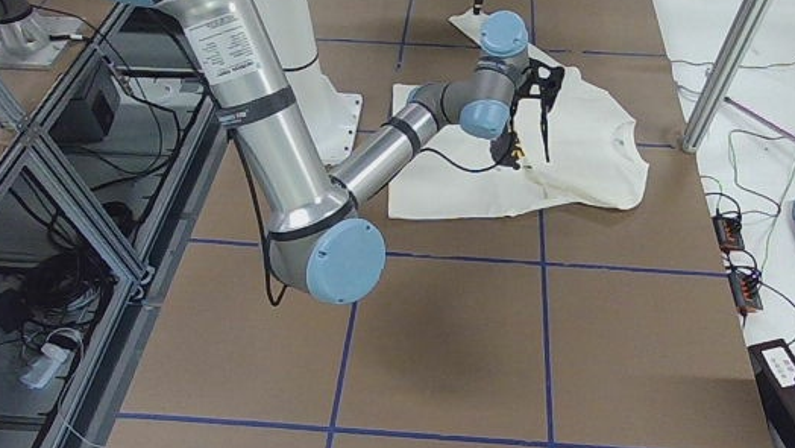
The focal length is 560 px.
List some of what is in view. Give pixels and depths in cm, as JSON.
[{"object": "black aluminium frame rail", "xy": [172, 151], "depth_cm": 245.4}, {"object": "black orange connector module", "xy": [729, 231], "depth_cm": 137.9}, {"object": "black power adapter box", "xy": [88, 119], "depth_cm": 242.8}]
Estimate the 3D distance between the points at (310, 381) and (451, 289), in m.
0.346
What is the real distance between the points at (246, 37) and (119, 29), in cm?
166.9
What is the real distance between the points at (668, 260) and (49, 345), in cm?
191.3
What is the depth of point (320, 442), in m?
1.010
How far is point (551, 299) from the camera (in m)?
1.183
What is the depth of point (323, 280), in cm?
70.7
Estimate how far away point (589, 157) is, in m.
1.413
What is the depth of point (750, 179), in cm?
153.0
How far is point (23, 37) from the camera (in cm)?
168.7
